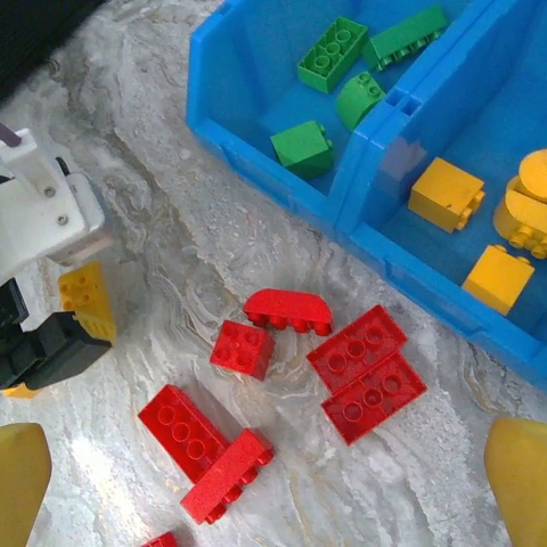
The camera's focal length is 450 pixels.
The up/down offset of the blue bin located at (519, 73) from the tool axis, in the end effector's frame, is 2.6 inches up.
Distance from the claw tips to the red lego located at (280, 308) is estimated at 8.7 inches.
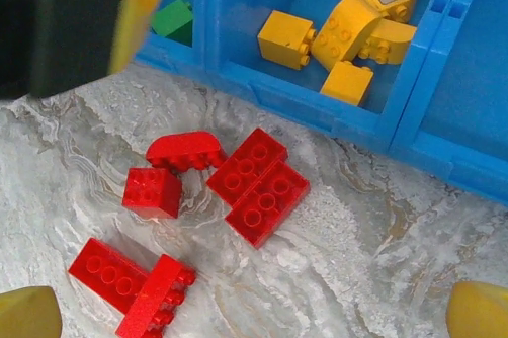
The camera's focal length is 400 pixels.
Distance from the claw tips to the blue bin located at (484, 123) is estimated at 11.5 inches.
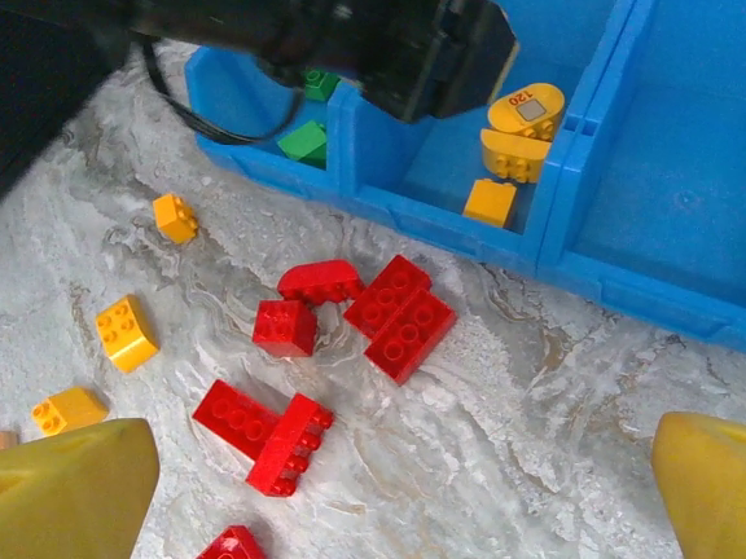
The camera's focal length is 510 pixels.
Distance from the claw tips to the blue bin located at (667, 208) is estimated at 14.0 inches.
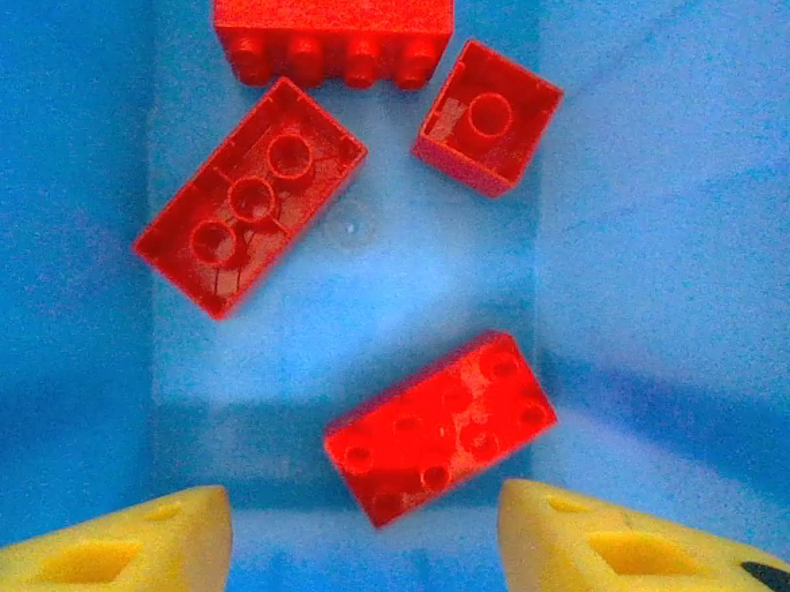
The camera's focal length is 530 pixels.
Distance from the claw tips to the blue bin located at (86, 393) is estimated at 3.0 inches.
